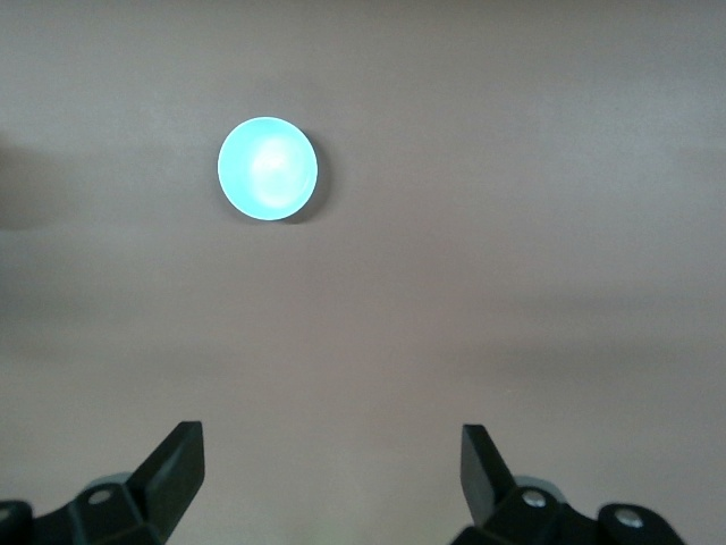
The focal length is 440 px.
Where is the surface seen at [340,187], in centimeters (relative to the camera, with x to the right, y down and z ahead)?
(-3.2, -11.0, 56.2)

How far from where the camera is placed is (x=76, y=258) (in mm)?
592

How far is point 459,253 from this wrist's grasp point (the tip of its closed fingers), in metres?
0.436

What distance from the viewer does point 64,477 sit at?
25.56 inches

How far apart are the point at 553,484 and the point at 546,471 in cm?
2.2

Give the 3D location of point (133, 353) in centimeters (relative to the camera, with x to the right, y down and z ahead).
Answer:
(-32.6, 11.1, 61.2)

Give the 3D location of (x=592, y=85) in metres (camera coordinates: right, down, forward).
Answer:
(0.276, -0.229, 0.529)

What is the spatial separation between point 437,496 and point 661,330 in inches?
15.09

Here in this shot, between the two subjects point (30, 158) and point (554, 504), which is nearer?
point (554, 504)

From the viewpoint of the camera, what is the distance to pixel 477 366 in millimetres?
594

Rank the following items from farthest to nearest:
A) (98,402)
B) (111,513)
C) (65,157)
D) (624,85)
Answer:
(98,402) > (65,157) > (624,85) > (111,513)

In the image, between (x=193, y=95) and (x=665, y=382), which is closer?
(x=193, y=95)

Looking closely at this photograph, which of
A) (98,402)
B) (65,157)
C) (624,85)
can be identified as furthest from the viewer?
(98,402)

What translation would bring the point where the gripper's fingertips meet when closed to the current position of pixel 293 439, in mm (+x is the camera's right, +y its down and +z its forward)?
(-93, 176, 461)

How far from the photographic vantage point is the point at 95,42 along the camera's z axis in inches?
21.39

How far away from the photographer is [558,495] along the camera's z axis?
62.2cm

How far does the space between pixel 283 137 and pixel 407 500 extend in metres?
0.529

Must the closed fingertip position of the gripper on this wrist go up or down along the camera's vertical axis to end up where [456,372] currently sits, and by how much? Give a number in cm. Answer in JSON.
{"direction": "down", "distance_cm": 7.4}

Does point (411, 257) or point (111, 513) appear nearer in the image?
point (111, 513)

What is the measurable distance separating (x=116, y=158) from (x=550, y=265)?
58.1cm

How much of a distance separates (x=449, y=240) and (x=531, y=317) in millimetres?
151

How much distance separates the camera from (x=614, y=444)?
0.605 m

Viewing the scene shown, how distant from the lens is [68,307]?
0.604 meters

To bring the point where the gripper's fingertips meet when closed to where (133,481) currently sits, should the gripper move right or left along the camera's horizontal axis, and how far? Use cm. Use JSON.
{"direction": "left", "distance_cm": 5.0}

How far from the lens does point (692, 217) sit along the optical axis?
1.804 ft

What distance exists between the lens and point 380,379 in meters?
0.603

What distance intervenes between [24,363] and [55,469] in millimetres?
167
